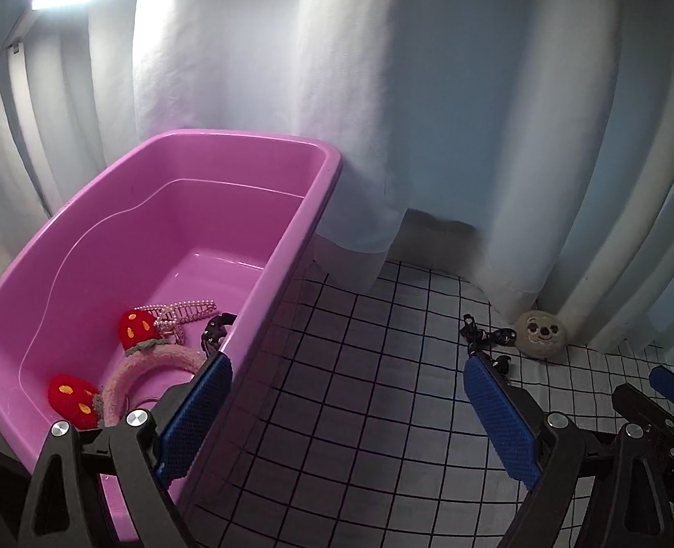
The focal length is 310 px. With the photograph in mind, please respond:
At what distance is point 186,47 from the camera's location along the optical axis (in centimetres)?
24.4

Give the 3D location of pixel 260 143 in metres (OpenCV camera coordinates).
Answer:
(-0.083, -0.139, 0.304)

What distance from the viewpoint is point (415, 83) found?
0.230 meters

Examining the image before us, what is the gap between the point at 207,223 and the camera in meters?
0.394

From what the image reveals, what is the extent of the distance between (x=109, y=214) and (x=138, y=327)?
132mm

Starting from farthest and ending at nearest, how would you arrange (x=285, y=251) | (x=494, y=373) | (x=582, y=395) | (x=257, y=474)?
(x=582, y=395)
(x=257, y=474)
(x=285, y=251)
(x=494, y=373)

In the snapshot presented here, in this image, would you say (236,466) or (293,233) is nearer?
(293,233)

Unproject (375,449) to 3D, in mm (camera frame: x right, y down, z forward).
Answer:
(38, 180, 279)

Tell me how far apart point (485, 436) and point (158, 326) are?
392 millimetres

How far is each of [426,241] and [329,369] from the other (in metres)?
0.226

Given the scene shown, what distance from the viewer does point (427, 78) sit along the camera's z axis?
0.877 ft

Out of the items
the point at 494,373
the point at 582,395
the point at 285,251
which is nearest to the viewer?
the point at 494,373

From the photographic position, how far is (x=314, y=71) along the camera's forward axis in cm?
24.3

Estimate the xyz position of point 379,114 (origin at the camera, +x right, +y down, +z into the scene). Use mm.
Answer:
(36, -140, 243)

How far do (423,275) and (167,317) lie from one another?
0.351m

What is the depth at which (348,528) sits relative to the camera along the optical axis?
0.723ft

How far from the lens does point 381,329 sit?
14.88 inches

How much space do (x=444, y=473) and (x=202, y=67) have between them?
0.526 metres

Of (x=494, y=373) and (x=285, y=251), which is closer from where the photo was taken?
(x=494, y=373)

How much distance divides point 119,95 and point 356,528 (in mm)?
630

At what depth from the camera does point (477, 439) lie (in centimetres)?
28.2

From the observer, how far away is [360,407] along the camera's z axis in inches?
12.21

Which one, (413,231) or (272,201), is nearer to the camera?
(272,201)
